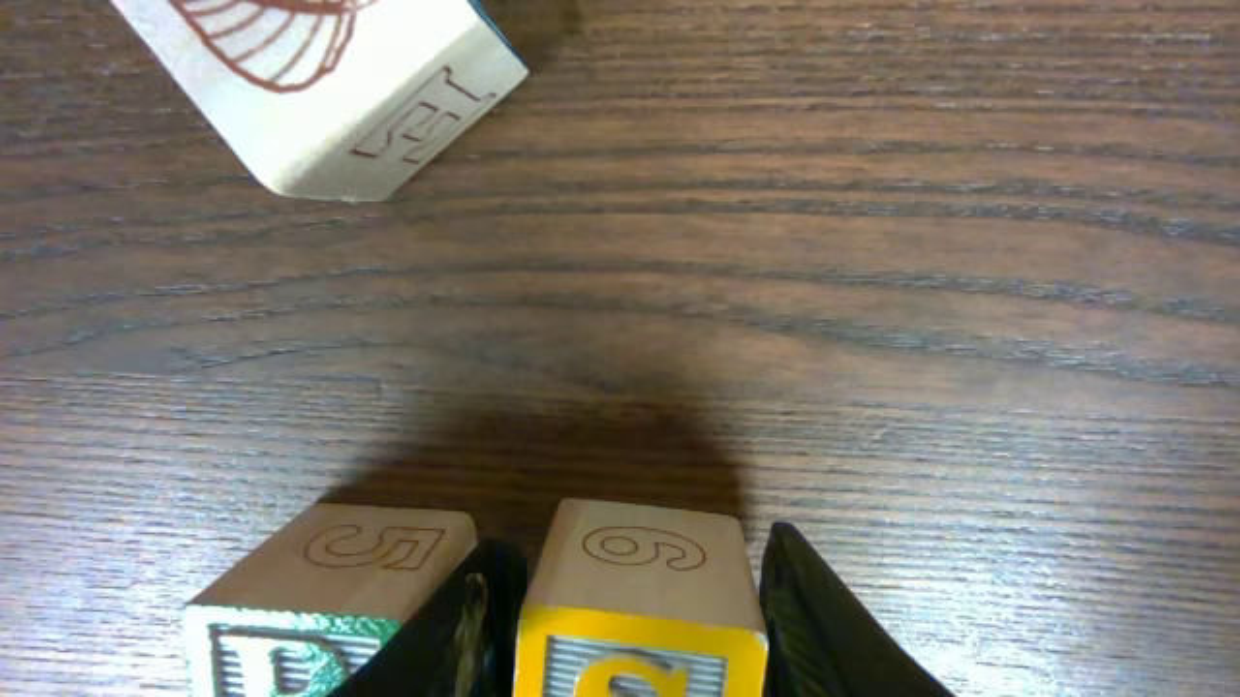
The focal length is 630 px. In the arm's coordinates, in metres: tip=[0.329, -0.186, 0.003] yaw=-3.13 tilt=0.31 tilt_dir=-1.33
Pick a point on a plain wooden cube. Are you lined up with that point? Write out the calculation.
Plain wooden cube: at (640, 610)
Going straight down, the gripper lands at: (615, 571)
Offset right in the image ~ 0.005 m
Offset up in the image ~ 0.005 m, ignoring height (the point only appears below the landing spot because of the viewpoint)
Image right, in the arm's axes = (cos(yaw), sin(yaw)) = (cos(-3.13), sin(-3.13)) = (-1.000, -0.012)
Image up, in the arm's axes = (-sin(yaw), cos(yaw)) = (0.012, -1.000)
Move = offset right * image right + offset up * image up = 0.005 * (-1.000, -0.012) + 0.005 * (0.012, -1.000) = (-0.005, -0.005) m
Goal = tip + move = (0.329, -0.186) + (-0.005, -0.005) = (0.324, -0.191) m
Length of the move = sqrt((-0.005)**2 + (-0.005)**2) = 0.007 m
Lined up (within 0.02 m)? 0.007 < 0.02, so yes
